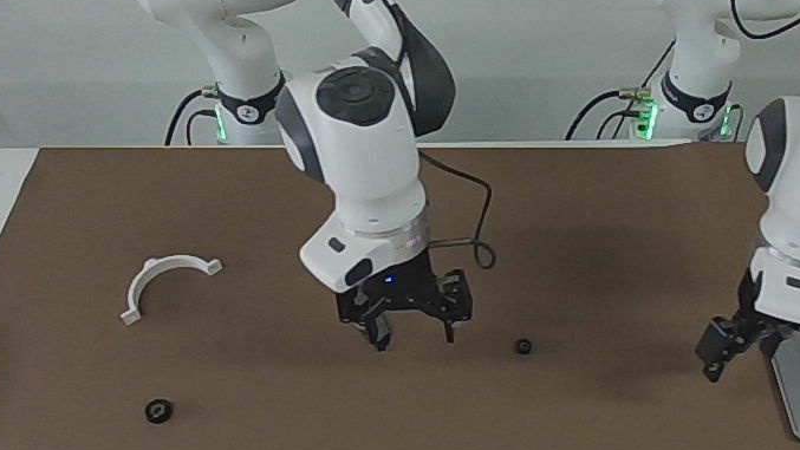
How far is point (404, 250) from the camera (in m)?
0.709
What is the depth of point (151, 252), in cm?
109.3
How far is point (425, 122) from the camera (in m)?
0.733
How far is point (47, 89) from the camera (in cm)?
186.9
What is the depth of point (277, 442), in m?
0.925
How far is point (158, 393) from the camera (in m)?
0.959
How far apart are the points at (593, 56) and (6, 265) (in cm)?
138.8
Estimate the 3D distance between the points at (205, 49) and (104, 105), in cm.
91.7
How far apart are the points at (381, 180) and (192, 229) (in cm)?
61.0
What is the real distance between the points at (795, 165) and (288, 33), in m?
1.428
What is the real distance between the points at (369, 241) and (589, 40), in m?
1.342
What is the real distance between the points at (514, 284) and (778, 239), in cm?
43.7
